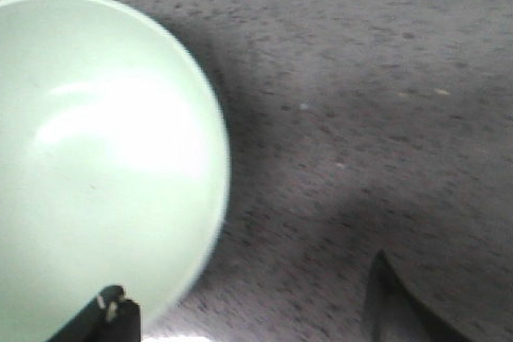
**distance left right from fingers to the green bowl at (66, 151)? A rough figure will do.**
Best guess: 9 cm to the left.

**Is the green bowl still farther away than 30 cm along the line the tool tip is pointing? Yes or no?**
No.

